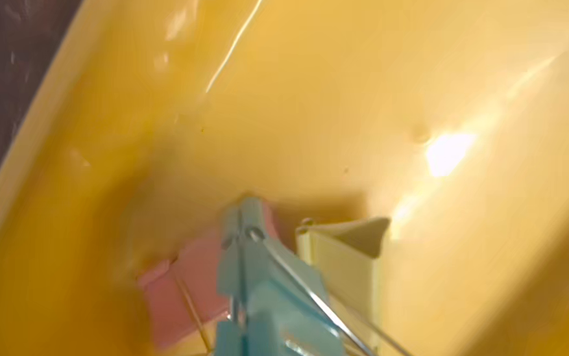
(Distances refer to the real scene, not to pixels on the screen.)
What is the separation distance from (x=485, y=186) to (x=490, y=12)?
5.0 centimetres

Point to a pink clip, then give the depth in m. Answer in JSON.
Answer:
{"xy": [187, 293], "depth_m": 0.137}

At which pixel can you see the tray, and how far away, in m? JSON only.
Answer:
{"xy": [455, 19], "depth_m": 0.138}

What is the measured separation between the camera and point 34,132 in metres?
0.08

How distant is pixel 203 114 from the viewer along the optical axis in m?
0.14

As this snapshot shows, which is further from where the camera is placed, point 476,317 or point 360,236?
point 476,317

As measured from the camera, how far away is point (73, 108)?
8.4 centimetres

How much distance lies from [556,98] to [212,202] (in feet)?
0.36

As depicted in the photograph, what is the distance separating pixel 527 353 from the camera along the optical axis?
152mm

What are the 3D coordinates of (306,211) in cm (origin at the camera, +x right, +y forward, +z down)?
(0.6, 14.8, 1.0)

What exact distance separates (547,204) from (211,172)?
107mm

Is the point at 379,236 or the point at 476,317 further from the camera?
the point at 476,317

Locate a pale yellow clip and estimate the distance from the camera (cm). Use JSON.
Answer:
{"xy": [342, 253], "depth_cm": 12.8}

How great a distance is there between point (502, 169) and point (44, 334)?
0.466 ft

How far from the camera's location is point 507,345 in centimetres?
15.5

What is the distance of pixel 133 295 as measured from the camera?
145 millimetres

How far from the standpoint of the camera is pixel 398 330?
156 millimetres

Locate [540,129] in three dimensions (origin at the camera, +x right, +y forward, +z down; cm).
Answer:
(7.7, 14.5, -1.4)

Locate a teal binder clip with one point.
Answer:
[289, 355]

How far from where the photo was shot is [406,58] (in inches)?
5.48
